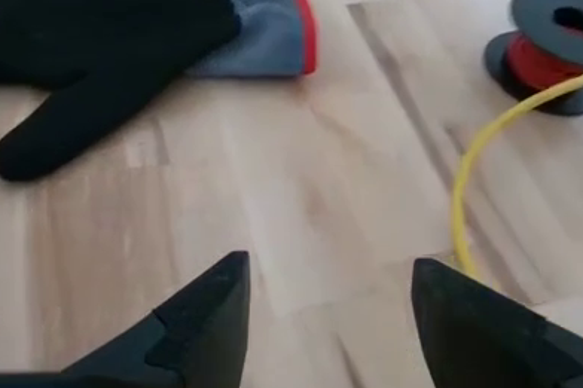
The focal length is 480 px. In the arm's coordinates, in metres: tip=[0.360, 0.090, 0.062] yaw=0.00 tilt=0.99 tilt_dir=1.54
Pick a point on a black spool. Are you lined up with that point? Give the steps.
Black spool: pixel (556, 9)
Going straight down, the gripper lands at: (310, 363)
Error right in the picture ~ 0.128 m
Error up in the picture ~ 0.170 m
Picture right, in the arm's axes = (cos(yaw), sin(yaw)) = (cos(0.00), sin(0.00)) = (1.000, 0.000)
Picture up, in the arm's axes = (-sin(yaw), cos(yaw)) = (0.000, 1.000)
Move = error right * picture right + error up * picture up = 0.128 * (1.000, 0.000) + 0.170 * (0.000, 1.000) = (0.128, 0.170) m
Target = tip + move = (0.360, 0.090) + (0.128, 0.170) = (0.488, 0.260) m
Length of the move = sqrt(0.128**2 + 0.170**2) = 0.213 m
Lined up (within 0.02 m)? 0.213 >= 0.02, so no
